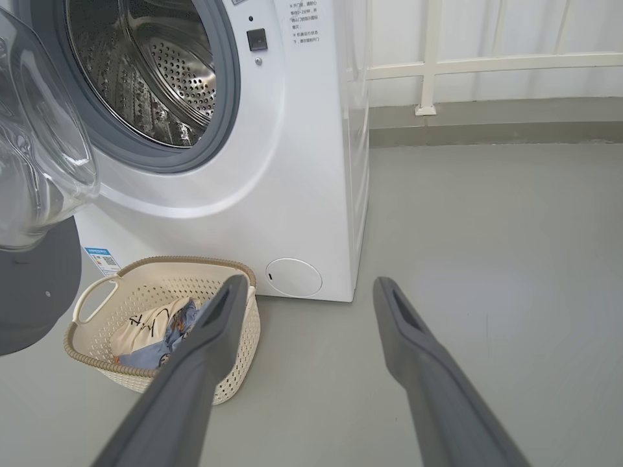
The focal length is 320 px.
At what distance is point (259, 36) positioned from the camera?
362 millimetres

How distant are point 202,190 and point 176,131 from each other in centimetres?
25.9

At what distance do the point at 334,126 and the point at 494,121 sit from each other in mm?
922

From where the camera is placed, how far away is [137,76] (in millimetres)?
675

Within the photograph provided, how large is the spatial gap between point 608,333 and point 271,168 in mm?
587

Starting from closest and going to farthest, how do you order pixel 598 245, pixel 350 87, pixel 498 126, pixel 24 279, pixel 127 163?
pixel 24 279
pixel 350 87
pixel 127 163
pixel 598 245
pixel 498 126

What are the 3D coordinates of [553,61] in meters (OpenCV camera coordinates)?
(0.749, -0.533, 1.001)

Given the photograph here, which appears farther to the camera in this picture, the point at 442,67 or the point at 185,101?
the point at 442,67

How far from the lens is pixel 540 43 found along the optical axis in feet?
3.319

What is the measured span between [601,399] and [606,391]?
0.060 feet

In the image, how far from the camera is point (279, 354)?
560mm

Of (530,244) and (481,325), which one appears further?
(530,244)

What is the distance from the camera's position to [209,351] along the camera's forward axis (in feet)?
0.236

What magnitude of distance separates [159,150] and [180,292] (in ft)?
0.900

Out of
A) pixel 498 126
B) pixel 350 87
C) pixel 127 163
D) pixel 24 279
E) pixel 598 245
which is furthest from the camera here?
pixel 498 126

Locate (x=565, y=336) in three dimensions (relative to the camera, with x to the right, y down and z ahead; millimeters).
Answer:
(405, 164, 523)

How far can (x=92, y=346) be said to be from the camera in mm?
508

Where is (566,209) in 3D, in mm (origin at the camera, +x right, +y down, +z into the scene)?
(600, -56, 772)

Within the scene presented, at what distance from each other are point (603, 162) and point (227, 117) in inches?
41.74

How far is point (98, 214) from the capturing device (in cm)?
58.9

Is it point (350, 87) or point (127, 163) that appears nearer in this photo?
point (350, 87)

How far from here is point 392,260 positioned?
0.709 metres

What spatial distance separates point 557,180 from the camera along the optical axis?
0.877 m
